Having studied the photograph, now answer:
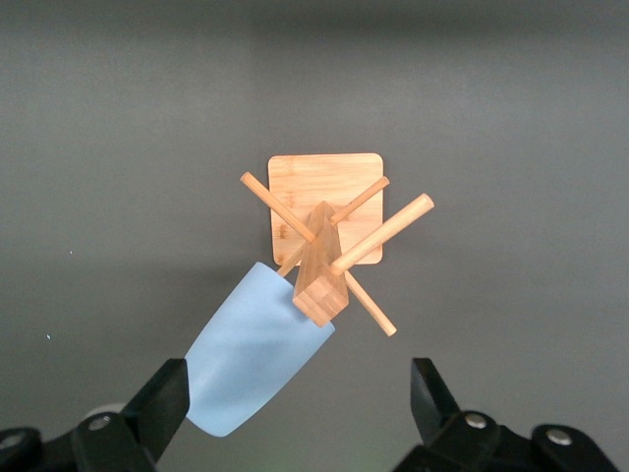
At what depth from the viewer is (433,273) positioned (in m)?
0.582

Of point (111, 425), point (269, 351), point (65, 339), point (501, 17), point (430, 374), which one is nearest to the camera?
point (111, 425)

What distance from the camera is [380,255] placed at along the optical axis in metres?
0.566

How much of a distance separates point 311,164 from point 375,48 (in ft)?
0.592

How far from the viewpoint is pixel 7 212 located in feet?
1.877

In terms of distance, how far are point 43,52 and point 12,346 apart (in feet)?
1.513

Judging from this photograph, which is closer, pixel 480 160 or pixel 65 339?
pixel 480 160

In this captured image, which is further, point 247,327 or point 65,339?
point 65,339

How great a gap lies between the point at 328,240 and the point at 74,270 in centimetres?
47.4

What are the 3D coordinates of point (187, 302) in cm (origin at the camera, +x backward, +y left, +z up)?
(-59.7, 20.5, -10.2)

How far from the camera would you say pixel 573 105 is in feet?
1.735

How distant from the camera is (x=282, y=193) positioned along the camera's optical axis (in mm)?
545

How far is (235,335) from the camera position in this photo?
0.251m

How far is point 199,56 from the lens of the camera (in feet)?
1.718

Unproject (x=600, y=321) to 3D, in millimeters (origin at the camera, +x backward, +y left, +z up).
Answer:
(-594, -446, -132)

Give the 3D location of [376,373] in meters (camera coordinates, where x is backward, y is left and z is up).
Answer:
(-0.618, -0.097, -0.221)

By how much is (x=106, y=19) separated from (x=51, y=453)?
58.9 cm

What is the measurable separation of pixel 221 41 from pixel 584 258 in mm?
619

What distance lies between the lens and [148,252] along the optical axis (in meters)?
0.582

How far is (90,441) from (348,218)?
1.584 ft

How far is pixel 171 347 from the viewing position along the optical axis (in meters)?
0.613

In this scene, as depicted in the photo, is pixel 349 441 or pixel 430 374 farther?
pixel 349 441

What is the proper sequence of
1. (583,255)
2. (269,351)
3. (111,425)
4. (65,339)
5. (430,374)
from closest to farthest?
(111,425), (430,374), (269,351), (583,255), (65,339)
